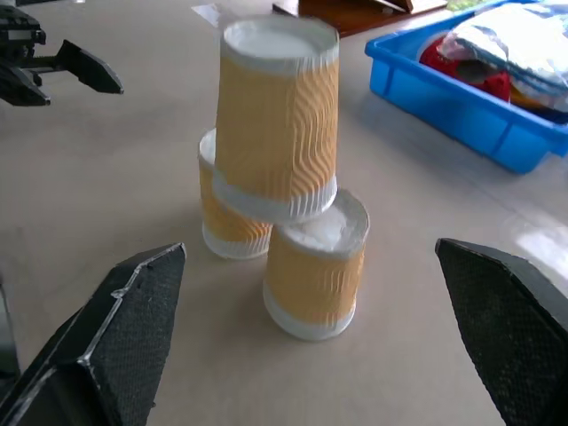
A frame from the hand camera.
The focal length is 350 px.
Along the viewing direction, how far away is point x=268, y=216? Measure in inches. Digits only. 7.6
what is distance of point x=27, y=350 to the camera
Measure in inches. Digits only. 8.9
is point x=542, y=197 closer than 9 inches to the camera nope
Estimate the camera's range to point x=188, y=398. Measure in inches. Digits only. 8.3
